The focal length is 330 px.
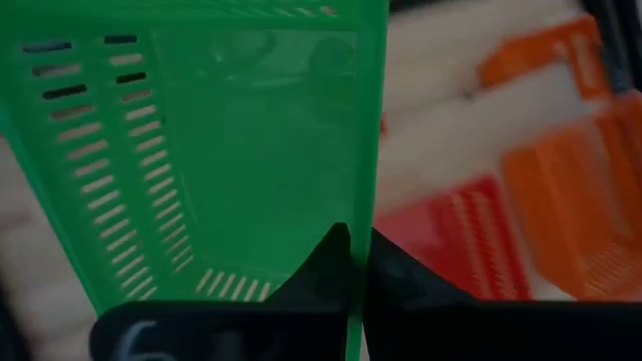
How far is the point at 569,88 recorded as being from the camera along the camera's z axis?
0.971ft

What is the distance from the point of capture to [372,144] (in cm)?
7.4

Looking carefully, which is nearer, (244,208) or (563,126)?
(244,208)

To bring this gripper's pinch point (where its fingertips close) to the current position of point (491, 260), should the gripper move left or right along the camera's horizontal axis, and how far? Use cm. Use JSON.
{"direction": "right", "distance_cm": 12.1}

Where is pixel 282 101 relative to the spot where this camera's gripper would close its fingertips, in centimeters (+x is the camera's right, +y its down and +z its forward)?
(-3.2, -6.3, 6.3)

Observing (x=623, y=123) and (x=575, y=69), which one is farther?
(x=575, y=69)

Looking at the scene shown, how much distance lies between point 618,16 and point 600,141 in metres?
0.36

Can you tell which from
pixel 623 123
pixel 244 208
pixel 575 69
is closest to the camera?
pixel 244 208

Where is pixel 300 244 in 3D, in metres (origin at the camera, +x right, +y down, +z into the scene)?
(-0.014, 0.038, 0.202)

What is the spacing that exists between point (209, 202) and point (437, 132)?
0.19 meters

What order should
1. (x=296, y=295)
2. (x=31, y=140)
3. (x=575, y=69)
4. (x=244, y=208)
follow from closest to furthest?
1. (x=296, y=295)
2. (x=31, y=140)
3. (x=244, y=208)
4. (x=575, y=69)

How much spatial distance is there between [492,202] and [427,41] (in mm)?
284

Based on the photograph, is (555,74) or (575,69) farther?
(575,69)

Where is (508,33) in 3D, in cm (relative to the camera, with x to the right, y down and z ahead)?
(26.4, -21.4, 45.9)

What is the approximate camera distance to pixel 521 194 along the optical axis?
273 millimetres

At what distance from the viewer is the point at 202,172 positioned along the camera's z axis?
0.647 feet

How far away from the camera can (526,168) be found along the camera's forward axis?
10.31 inches

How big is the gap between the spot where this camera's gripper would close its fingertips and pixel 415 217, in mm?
142

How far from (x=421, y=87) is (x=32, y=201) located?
47.7 cm

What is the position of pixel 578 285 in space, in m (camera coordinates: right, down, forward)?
(0.201, 0.080, 0.253)

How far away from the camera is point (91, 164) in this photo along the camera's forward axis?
15.3cm

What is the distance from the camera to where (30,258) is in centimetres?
34.9

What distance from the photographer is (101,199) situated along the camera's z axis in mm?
158

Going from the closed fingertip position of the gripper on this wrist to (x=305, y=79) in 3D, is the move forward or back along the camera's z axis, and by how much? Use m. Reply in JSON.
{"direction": "forward", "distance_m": 0.057}

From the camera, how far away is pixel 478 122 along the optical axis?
0.918ft

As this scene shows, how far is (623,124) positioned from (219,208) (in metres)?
0.33

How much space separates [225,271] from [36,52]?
0.15m
